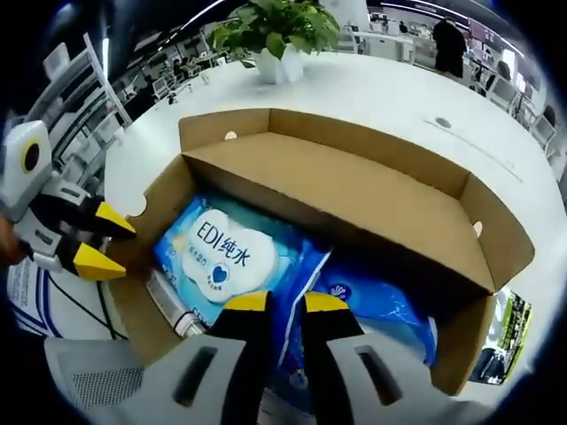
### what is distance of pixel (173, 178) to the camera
approx. 0.176 metres

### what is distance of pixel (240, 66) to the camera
approx. 0.860 metres

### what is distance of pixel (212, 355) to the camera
approx. 0.048 metres

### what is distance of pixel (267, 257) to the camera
approx. 0.135 metres

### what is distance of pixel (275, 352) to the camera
approx. 0.092 metres

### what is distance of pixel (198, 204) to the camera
approx. 0.203 metres

